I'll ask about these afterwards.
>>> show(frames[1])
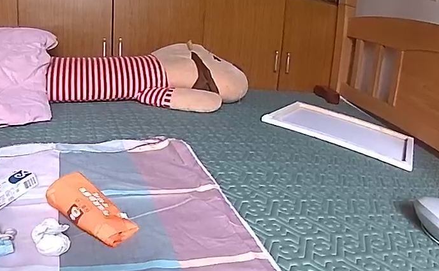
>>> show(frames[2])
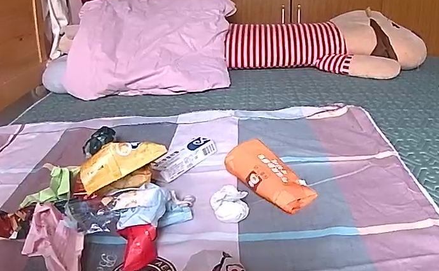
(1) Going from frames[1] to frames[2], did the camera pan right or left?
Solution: left
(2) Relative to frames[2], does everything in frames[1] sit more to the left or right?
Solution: left
